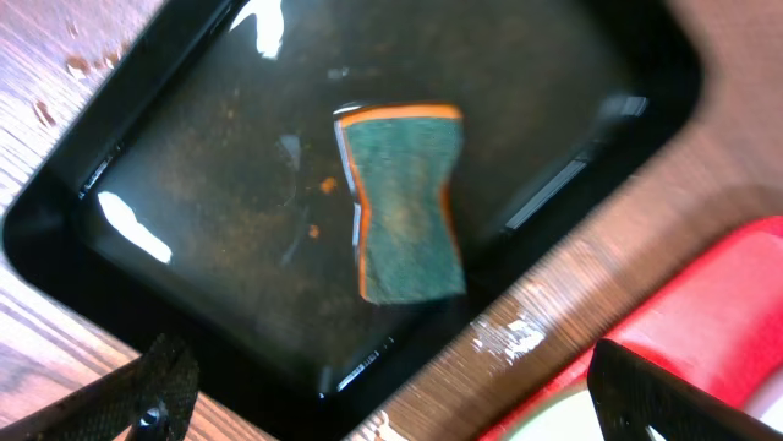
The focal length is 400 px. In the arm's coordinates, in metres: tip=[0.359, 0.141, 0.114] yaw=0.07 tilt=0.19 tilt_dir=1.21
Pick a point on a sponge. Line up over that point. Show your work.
Sponge: pixel (398, 140)
Spot straight below the gripper: (374, 234)
Offset right in the image ≈ 0.010 m
Offset up in the image ≈ 0.044 m
Image right, in the arm's axes = (cos(yaw), sin(yaw)) = (cos(0.07), sin(0.07)) = (0.998, 0.070)
Image up, in the arm's axes = (-sin(yaw), cos(yaw)) = (-0.070, 0.998)
Move = offset right × image right + offset up × image up = 0.010 × (0.998, 0.070) + 0.044 × (-0.070, 0.998) = (0.007, 0.045) m
Target = tip + move = (0.359, 0.141) + (0.007, 0.045) = (0.366, 0.186) m
Distance to move = √(0.007² + 0.045²) = 0.046 m
Already lined up (within 0.02 m)? 0.046 ≥ 0.02, so no
